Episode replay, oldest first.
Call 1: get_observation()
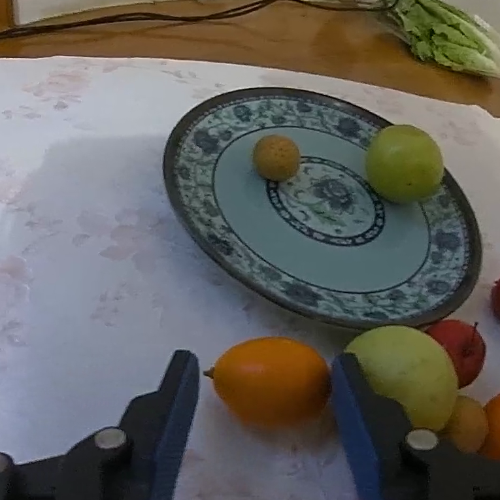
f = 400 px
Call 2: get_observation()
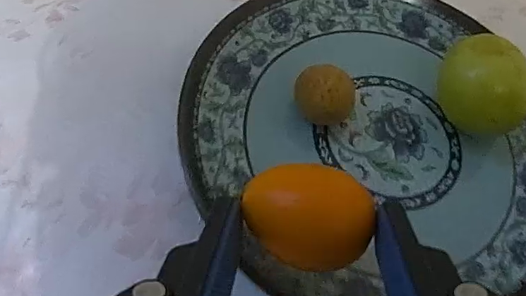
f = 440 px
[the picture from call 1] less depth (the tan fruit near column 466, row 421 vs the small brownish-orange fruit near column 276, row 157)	The tan fruit
